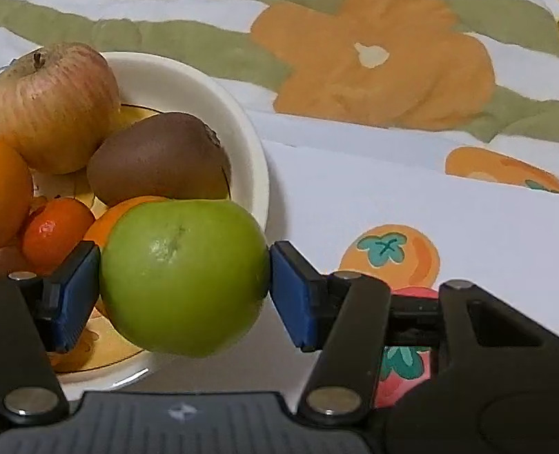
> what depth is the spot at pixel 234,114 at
0.243 m
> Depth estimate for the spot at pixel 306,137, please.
0.295 m
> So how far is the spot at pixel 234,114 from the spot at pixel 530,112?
0.383 m
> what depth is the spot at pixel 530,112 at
0.488 m
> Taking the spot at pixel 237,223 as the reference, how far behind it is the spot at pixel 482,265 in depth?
0.105 m
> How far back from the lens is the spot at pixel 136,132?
0.235 m
